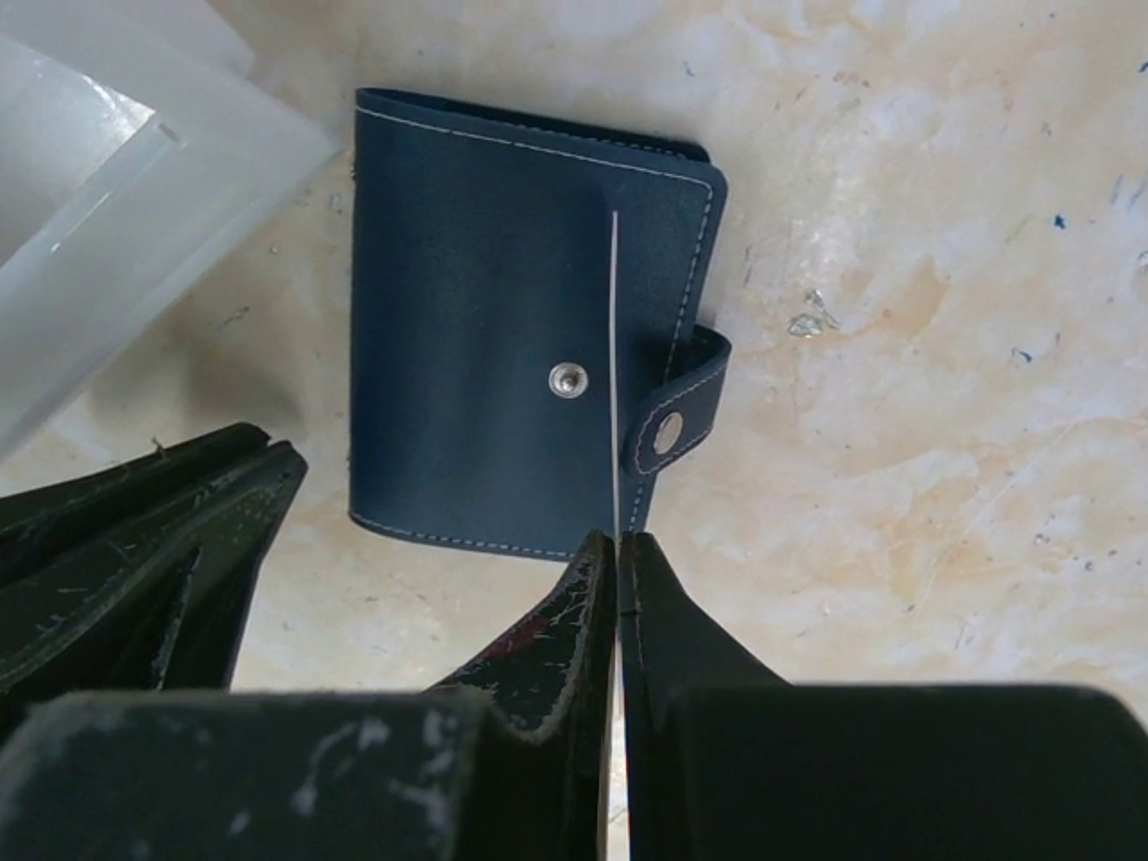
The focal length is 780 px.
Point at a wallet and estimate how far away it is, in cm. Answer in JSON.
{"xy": [494, 189], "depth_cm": 15.7}
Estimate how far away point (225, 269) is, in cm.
18.0
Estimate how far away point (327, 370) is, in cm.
19.3
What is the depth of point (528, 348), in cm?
17.3
